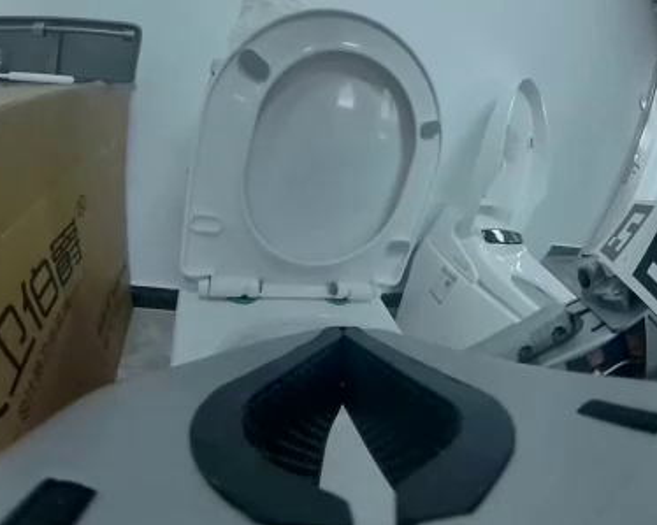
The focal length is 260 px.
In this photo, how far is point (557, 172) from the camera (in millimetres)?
1062

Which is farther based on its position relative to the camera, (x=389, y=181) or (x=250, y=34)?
(x=389, y=181)

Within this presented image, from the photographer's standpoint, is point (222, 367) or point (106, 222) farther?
point (106, 222)

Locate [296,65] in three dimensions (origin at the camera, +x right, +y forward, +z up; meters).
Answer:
(-0.040, 0.250, 0.224)

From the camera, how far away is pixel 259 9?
226 millimetres

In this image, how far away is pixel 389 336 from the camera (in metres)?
0.11

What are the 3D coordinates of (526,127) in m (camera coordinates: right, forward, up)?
(0.706, 0.716, 0.443)

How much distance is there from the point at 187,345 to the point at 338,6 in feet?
2.29

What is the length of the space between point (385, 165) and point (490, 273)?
482 mm

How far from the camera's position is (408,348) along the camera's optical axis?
10.0 centimetres

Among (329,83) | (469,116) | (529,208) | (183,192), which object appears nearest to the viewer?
(329,83)

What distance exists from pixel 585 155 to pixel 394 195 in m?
1.67

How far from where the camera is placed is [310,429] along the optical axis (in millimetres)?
95

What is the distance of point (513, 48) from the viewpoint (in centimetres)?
57.8

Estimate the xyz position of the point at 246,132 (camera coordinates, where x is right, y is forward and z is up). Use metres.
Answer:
(-0.096, 0.271, 0.145)

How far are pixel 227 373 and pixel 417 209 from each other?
39.4 centimetres

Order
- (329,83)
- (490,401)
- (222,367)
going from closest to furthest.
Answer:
(490,401) < (222,367) < (329,83)

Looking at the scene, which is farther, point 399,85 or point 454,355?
point 399,85

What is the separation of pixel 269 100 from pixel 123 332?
72.6 cm

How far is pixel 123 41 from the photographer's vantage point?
260mm

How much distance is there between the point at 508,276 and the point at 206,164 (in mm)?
764

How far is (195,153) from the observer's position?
0.867ft

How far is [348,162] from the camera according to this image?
34.8cm
